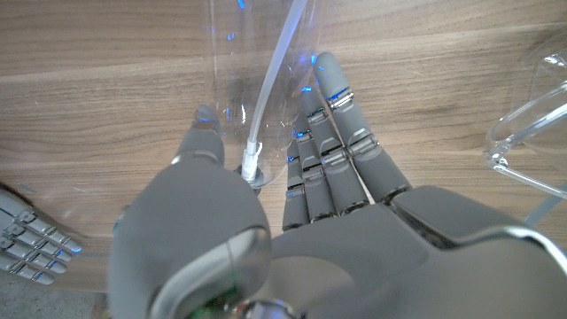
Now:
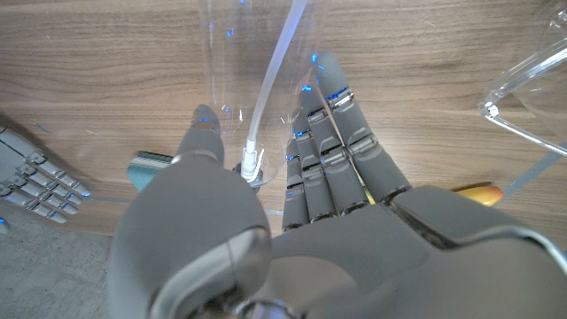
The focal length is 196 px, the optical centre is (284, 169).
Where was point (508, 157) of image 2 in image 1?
[516, 193]
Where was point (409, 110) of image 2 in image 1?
[407, 153]
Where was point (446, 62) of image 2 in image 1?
[439, 107]
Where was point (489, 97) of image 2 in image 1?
[495, 149]
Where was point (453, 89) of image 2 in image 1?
[449, 131]
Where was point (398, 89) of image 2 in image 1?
[393, 133]
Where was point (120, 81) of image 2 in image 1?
[108, 140]
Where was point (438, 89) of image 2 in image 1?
[434, 131]
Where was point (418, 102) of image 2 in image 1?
[415, 145]
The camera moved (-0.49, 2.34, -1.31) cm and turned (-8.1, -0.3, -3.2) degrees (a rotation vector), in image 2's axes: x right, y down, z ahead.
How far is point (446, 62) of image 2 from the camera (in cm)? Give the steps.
Same point in image 1: (439, 107)
Lens distortion: small, but non-square pixels can throw off triangulation
Depth by eye ≈ 18.9 cm
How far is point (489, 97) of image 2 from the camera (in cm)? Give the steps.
Same point in image 1: (495, 149)
Lens distortion: small, but non-square pixels can throw off triangulation
Depth by eye ≈ 13.4 cm
